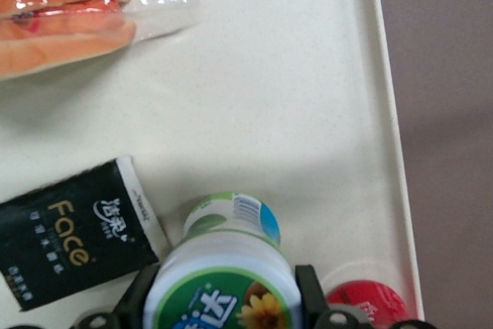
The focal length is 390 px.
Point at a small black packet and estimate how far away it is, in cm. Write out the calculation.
Pixel: (84, 231)
Endpoints: (54, 184), (93, 286)
Size in pixels = √((93 - 54)² + (286 - 184)²) = 109 px
Real size ≈ 5.2 cm
Distance = focal length × real size / size in pixels = 390 × 5.2 / 109 = 18.6 cm
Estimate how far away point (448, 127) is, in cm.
20.8
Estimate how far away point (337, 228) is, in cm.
21.2
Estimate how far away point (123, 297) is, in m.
0.122
